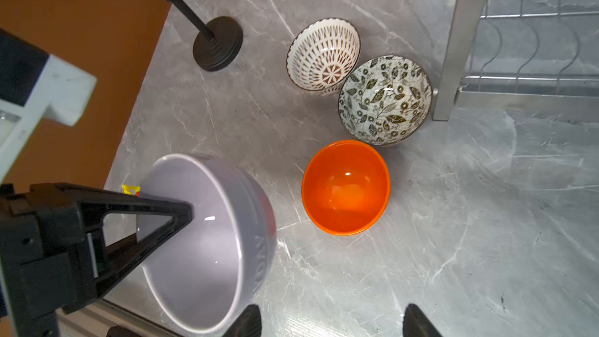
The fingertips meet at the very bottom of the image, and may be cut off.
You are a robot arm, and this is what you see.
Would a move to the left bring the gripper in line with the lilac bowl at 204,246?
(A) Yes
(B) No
(A) Yes
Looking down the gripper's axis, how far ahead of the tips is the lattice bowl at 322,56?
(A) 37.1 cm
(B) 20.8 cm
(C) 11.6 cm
(A) 37.1 cm
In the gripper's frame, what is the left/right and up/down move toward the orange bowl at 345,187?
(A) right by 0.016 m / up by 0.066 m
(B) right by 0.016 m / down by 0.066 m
(B) right by 0.016 m / down by 0.066 m
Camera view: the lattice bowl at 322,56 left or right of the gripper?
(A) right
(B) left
(B) left
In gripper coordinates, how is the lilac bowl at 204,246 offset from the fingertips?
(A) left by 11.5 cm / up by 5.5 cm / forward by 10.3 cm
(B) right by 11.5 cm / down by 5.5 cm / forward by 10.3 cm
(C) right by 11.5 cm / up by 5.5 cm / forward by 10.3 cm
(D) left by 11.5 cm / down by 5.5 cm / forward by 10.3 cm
(D) left by 11.5 cm / down by 5.5 cm / forward by 10.3 cm
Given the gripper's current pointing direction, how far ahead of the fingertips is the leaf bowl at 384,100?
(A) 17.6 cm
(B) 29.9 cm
(B) 29.9 cm
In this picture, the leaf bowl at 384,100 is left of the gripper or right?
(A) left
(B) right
(B) right
